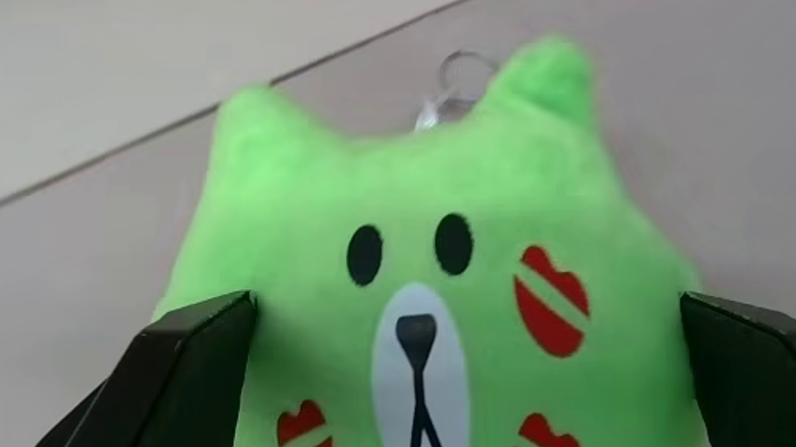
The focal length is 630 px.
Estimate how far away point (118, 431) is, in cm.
6.3
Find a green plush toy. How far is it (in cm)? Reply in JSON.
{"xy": [467, 403], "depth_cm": 9.3}
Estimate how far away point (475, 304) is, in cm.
9.3
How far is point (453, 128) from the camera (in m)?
0.113
